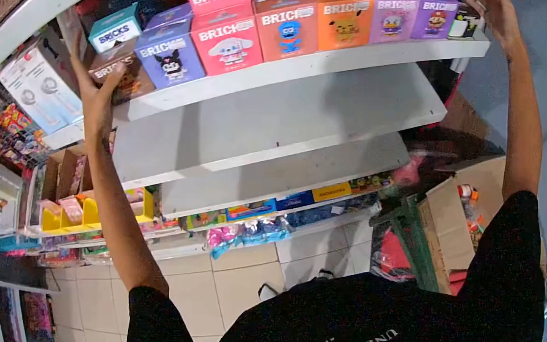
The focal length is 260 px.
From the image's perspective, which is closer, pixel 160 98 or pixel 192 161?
pixel 160 98

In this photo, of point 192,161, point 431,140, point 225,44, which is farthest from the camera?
point 431,140

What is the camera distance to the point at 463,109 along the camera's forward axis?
87.2 cm

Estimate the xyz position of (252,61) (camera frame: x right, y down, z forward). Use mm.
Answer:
(-30, -149, 333)

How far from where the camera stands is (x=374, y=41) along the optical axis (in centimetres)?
33.4

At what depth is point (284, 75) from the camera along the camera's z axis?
14.21 inches

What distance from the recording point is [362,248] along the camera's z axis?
4.540 feet

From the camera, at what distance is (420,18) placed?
29.5 cm

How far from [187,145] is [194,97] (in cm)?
25.9

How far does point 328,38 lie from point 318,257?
1.286 metres

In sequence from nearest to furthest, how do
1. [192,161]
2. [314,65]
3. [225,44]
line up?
[225,44] → [314,65] → [192,161]

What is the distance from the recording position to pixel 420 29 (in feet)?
1.036

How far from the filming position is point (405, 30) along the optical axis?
12.54 inches

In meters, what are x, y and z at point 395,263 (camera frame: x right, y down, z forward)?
(0.661, 0.523, 1.266)

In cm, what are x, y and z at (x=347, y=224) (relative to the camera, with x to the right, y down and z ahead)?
(40.2, 29.9, 136.7)

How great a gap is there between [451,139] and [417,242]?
47.1 centimetres

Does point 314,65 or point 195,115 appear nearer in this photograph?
point 314,65

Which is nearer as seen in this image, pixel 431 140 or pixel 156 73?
pixel 156 73

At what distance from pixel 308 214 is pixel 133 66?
3.575ft

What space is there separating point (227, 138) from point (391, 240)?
112.2 centimetres

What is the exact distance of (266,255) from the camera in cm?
140.5

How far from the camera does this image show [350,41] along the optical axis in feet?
1.067

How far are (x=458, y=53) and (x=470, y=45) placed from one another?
3.9 centimetres
